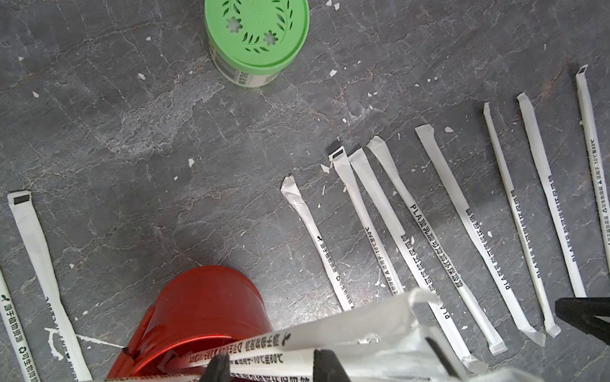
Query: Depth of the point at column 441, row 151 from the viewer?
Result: It's 30.3 cm away.
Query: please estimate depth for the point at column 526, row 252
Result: Roughly 33.1 cm from the viewpoint.
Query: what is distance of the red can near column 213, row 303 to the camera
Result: I'd say 17.1 cm.
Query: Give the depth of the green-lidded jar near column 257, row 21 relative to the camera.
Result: It's about 20.0 cm away.
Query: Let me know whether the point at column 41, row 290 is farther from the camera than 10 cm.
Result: yes
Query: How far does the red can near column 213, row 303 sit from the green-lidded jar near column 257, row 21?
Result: roughly 16.4 cm
